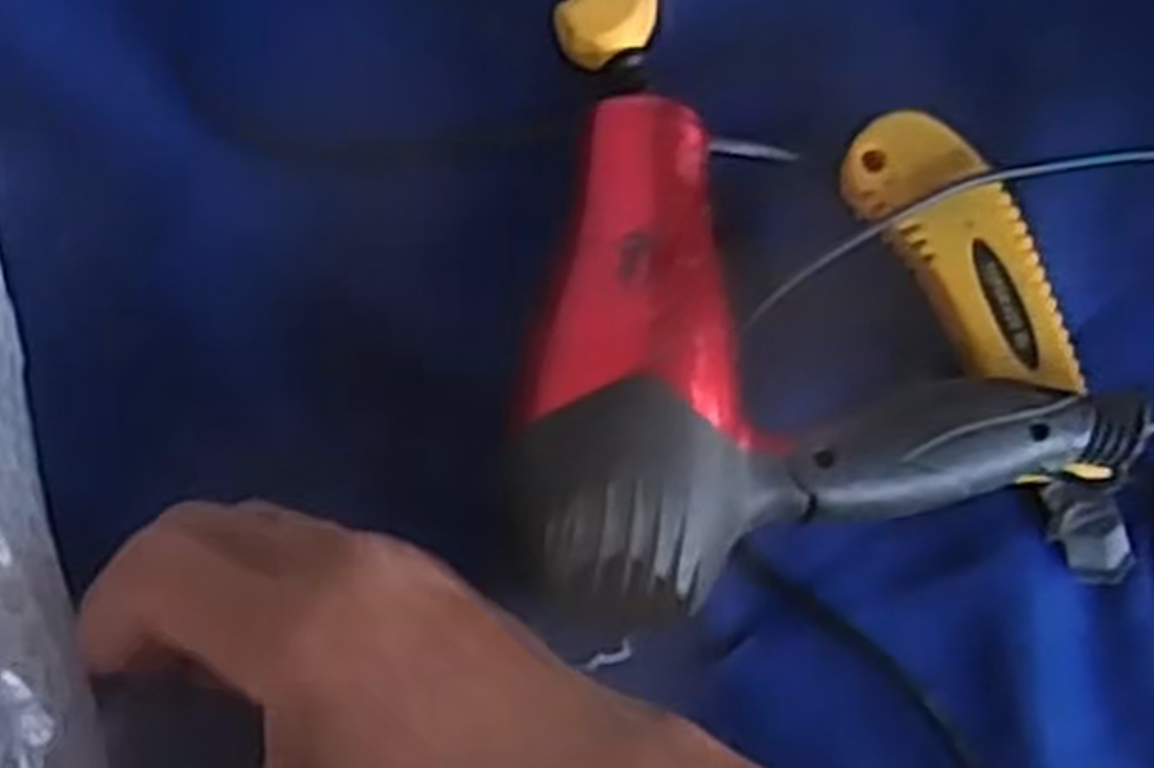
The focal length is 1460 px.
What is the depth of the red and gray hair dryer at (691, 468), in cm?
40.9
